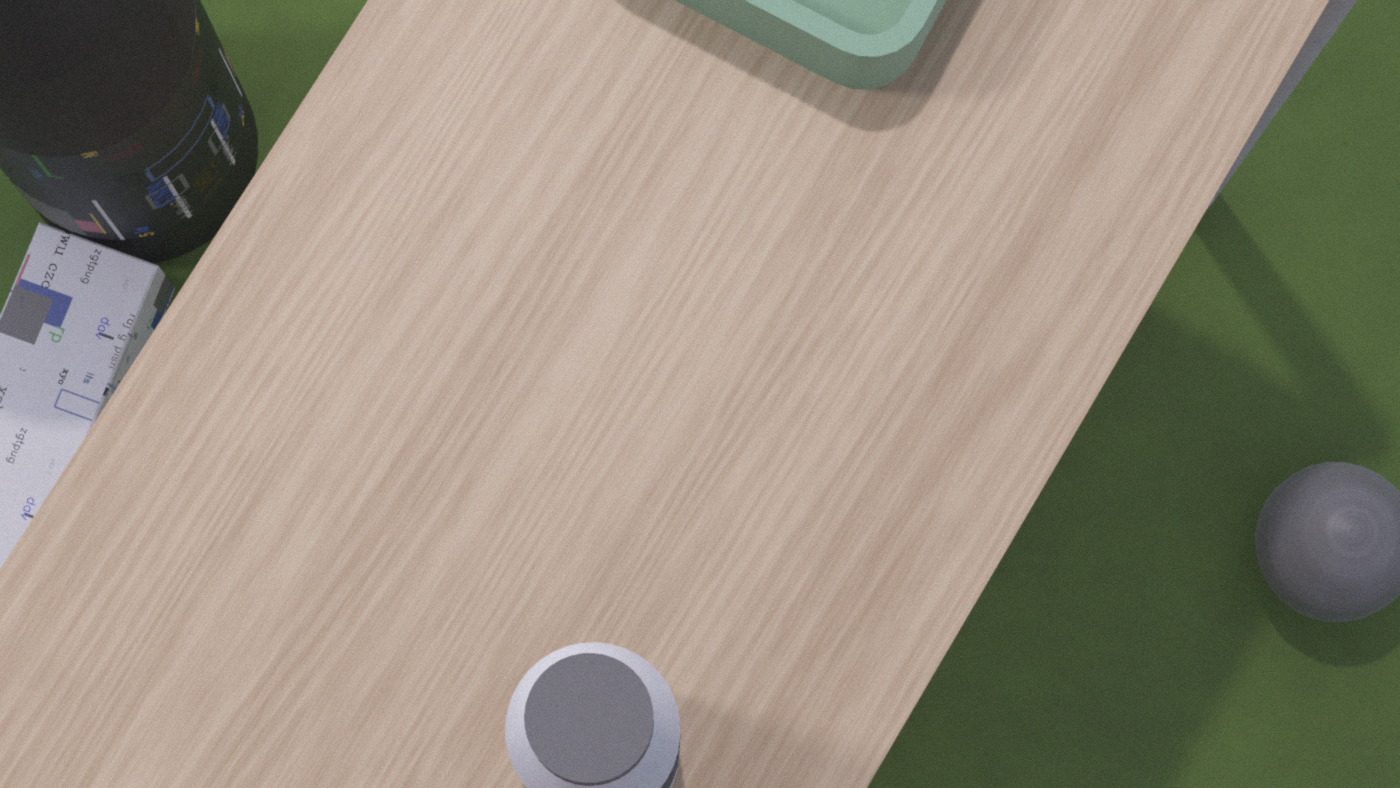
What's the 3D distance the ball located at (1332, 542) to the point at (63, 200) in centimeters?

45.0 cm

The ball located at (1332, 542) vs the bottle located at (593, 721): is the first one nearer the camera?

No

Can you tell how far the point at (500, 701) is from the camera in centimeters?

83.9 cm

